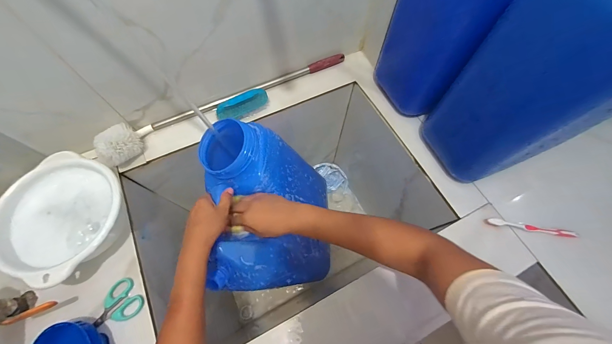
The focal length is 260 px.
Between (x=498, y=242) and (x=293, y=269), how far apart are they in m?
0.410

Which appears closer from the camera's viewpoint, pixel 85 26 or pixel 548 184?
pixel 85 26

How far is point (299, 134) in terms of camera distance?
94.4 cm

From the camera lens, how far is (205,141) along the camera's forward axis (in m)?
0.532

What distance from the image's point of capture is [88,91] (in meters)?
0.483

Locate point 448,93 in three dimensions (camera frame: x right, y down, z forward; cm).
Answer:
(25.7, -14.1, 47.5)

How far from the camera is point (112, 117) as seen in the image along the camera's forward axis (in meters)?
0.543

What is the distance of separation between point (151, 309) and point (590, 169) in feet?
3.479

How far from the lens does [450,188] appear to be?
1.865 ft

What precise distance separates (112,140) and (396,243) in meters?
0.552

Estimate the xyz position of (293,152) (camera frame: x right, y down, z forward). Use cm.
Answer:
(-3.0, -4.6, 61.2)

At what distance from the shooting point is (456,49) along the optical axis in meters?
0.438

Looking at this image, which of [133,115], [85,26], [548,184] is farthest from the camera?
[548,184]

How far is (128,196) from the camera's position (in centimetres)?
55.9

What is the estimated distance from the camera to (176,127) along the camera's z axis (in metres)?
0.620

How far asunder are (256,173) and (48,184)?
37.3cm

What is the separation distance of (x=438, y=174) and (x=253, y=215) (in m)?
0.403

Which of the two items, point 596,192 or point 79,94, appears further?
point 596,192

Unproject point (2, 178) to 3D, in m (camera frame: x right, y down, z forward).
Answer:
(-0.548, 0.012, 0.476)

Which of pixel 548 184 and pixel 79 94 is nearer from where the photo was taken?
pixel 79 94

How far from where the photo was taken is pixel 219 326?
70.8 centimetres

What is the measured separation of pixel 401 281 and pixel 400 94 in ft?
1.281

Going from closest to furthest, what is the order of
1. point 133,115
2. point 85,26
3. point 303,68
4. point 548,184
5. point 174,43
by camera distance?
point 85,26
point 174,43
point 133,115
point 303,68
point 548,184
